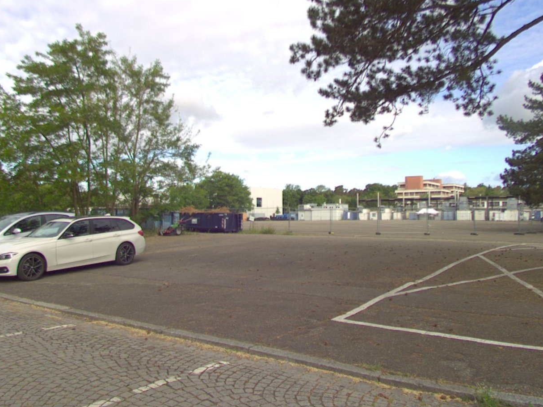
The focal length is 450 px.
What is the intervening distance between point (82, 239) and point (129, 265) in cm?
173

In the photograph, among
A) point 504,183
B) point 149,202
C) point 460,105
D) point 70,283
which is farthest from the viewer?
point 504,183

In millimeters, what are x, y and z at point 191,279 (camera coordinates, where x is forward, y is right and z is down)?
(9943, -1812, 1664)

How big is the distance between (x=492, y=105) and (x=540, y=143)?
29.2m

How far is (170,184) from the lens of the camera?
25455 millimetres

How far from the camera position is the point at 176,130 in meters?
25.7

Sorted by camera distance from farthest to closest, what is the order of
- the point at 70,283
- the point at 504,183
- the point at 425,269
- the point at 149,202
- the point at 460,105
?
the point at 504,183 > the point at 149,202 > the point at 460,105 > the point at 425,269 > the point at 70,283

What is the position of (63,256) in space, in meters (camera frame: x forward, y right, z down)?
(10.94, -5.26, 1.30)

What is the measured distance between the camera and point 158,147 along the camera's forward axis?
948 inches

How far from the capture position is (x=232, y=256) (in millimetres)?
14309

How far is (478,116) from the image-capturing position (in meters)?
15.3

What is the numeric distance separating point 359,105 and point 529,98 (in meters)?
40.3

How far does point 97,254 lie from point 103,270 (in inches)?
18.5

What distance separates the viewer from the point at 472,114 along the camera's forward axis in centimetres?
1531

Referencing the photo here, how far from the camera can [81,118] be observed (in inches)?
741

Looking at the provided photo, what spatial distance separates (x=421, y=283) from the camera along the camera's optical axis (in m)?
9.05

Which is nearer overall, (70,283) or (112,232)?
(70,283)

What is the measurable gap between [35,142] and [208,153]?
32.4 ft

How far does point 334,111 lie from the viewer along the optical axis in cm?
1124

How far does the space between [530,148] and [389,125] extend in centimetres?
3874

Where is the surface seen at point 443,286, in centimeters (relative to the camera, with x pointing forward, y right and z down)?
(873, 325, 153)

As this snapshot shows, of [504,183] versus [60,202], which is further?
[504,183]

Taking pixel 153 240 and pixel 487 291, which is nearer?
pixel 487 291
